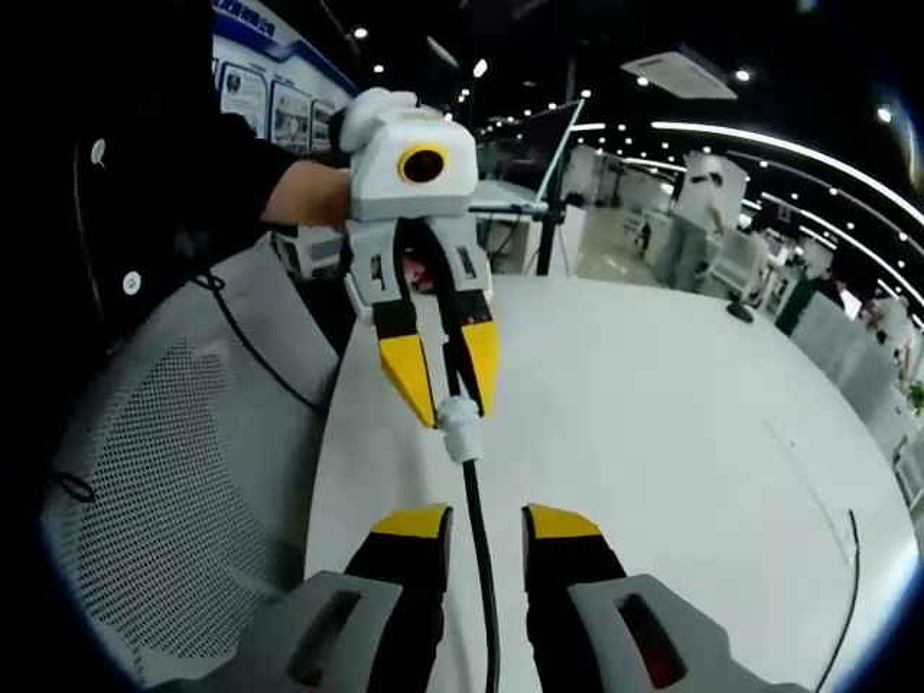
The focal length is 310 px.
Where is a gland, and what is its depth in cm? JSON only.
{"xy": [459, 430], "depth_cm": 14.3}
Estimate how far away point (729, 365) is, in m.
0.40
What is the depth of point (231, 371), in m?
0.19
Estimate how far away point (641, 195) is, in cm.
461.5
